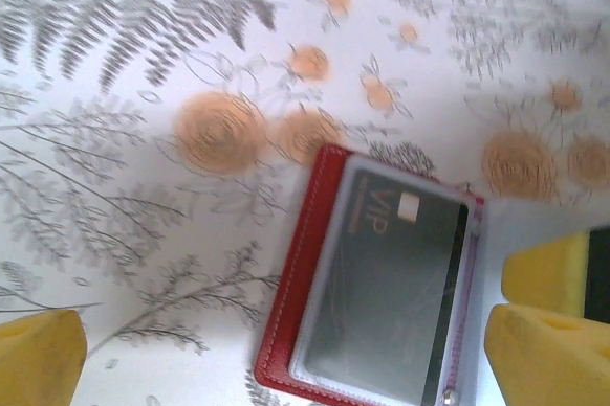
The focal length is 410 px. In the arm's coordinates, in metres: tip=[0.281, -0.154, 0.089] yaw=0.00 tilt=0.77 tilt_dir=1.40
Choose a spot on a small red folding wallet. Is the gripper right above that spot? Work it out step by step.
Small red folding wallet: at (364, 337)
Going straight down, the gripper lands at: (255, 316)
Gap right in the picture ~ 0.043 m
Gap up in the picture ~ -0.008 m
Picture right, in the arm's axes = (cos(yaw), sin(yaw)) = (cos(0.00), sin(0.00)) = (1.000, 0.000)
Picture up, in the arm's axes = (-sin(yaw), cos(yaw)) = (0.000, 1.000)
Move = gap right * picture right + gap up * picture up = 0.043 * (1.000, 0.000) + (-0.008) * (0.000, 1.000) = (0.043, -0.008) m
Goal = tip + move = (0.281, -0.154) + (0.043, -0.008) = (0.324, -0.162) m
Distance to move = sqrt(0.043**2 + (-0.008)**2) = 0.044 m
Lined up (within 0.02 m)? 0.044 >= 0.02, so no
